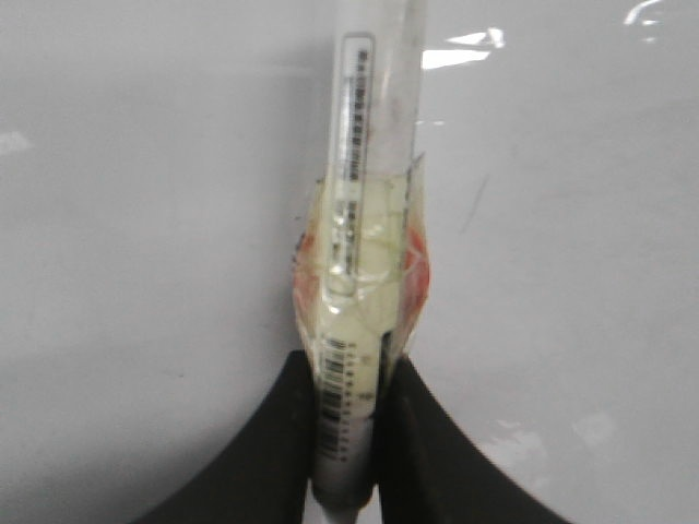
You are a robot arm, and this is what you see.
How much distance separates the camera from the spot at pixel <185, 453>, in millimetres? 139 mm.
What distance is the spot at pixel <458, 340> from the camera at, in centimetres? 14.6 cm.
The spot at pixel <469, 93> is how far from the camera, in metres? 0.130 m.
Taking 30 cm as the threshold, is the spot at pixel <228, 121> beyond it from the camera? No.
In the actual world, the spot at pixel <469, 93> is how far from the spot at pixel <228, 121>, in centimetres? 5.7 cm.
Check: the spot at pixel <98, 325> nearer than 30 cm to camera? Yes.
